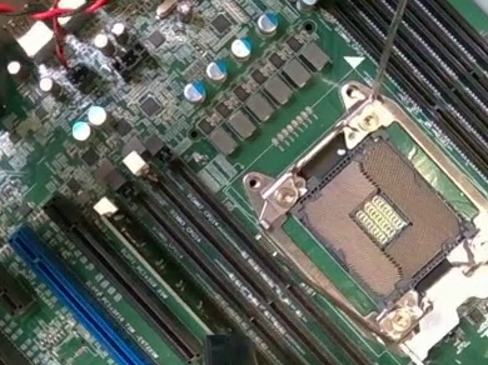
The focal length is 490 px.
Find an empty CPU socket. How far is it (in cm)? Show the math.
Pixel: (379, 219)
Opposite edges: (334, 170), (431, 271)
Size in pixels = sqrt((431 - 334)**2 + (271 - 170)**2) = 140 px
True size ~ 5.8 cm
Distance from the camera = focal length * true size / size in pixels = 490 * 5.8 / 140 = 20.3 cm
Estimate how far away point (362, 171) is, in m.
0.206
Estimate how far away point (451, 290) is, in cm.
19.9
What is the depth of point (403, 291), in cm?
20.3
